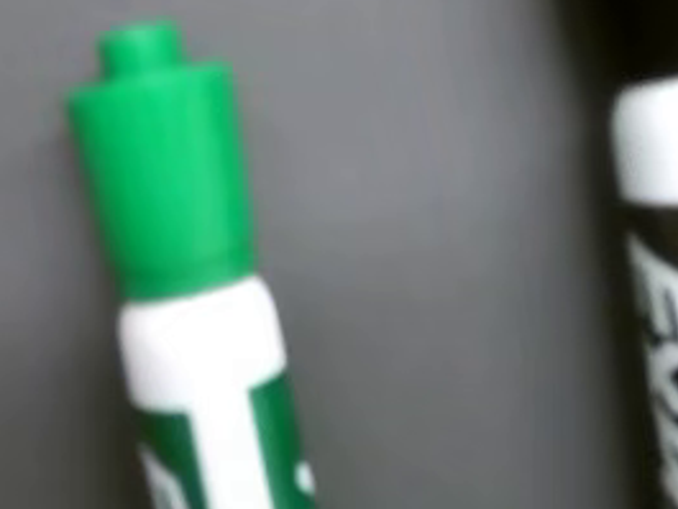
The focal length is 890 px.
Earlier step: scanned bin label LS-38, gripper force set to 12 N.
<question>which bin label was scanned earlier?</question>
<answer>The scanned bin label was LS-38.</answer>
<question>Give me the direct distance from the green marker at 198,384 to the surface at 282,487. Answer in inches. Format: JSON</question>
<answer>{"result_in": 0.5}</answer>
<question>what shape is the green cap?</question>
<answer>It's a tapered cylinder with a smaller round knob on its end.</answer>
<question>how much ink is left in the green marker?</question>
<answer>I can't tell how much ink is left from a photo.</answer>
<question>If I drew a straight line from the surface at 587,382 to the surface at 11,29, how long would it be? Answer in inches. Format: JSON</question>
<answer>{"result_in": 3.1}</answer>
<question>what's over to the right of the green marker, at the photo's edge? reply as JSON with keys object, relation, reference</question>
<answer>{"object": "black and white marker", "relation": "right of", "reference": "green marker"}</answer>
